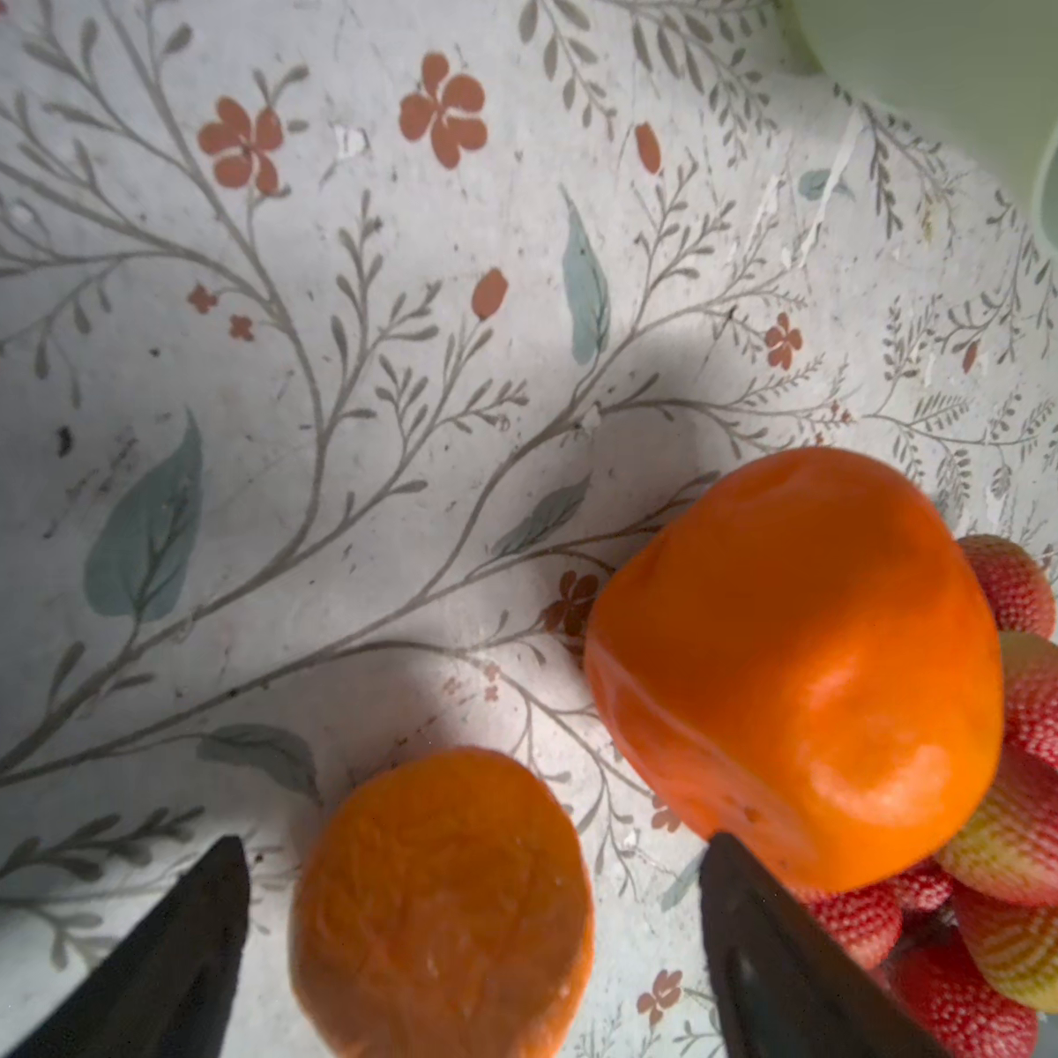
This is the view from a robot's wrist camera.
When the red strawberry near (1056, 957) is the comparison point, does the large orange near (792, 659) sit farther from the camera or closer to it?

closer

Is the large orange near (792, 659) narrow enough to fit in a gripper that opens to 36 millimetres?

no

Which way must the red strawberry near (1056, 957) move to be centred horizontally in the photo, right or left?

left

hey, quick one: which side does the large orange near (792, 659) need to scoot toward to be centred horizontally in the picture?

left

